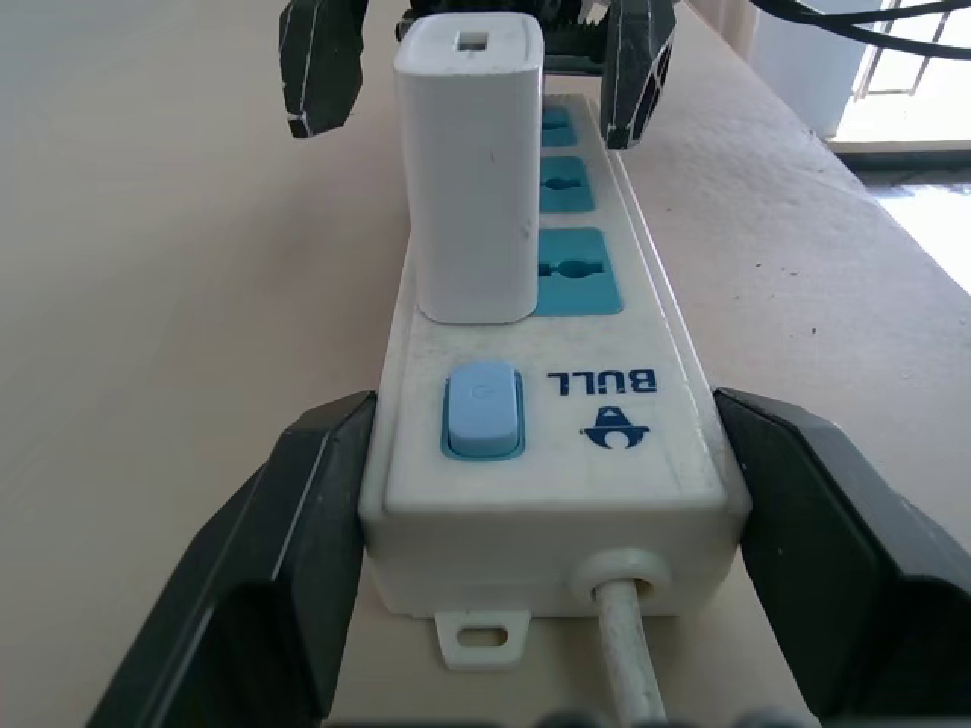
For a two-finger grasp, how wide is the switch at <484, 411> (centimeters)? 1.2 cm
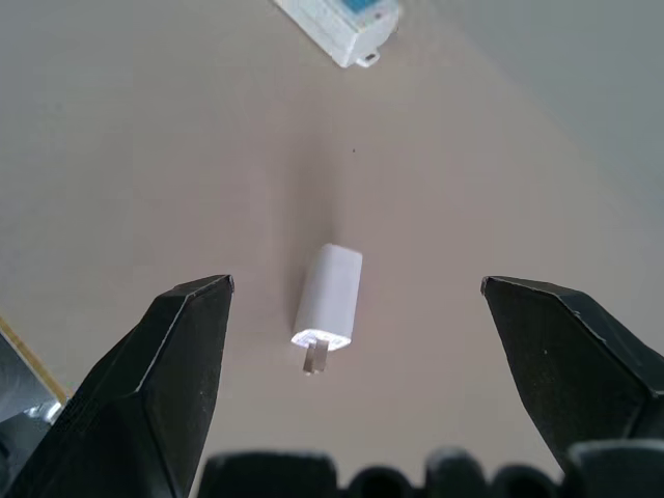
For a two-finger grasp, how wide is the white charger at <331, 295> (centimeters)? 3.0 cm
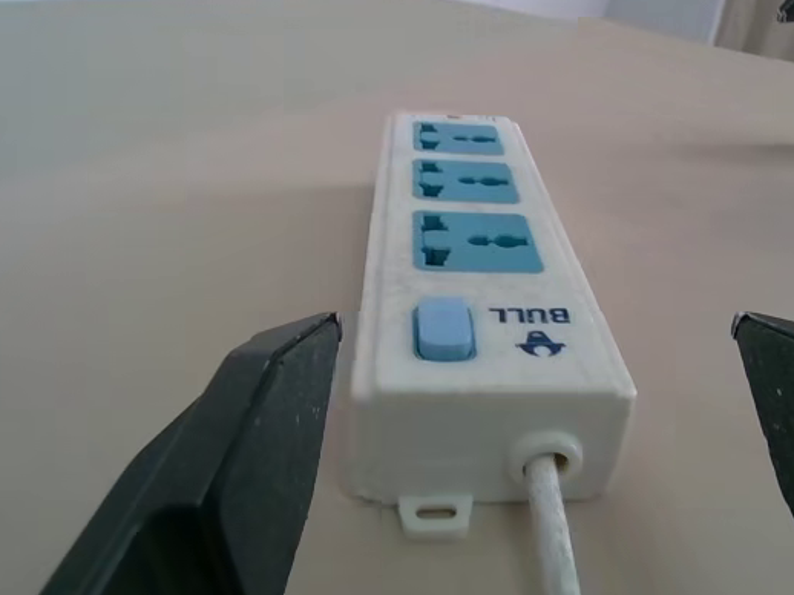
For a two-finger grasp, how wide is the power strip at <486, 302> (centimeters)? 5.8 cm
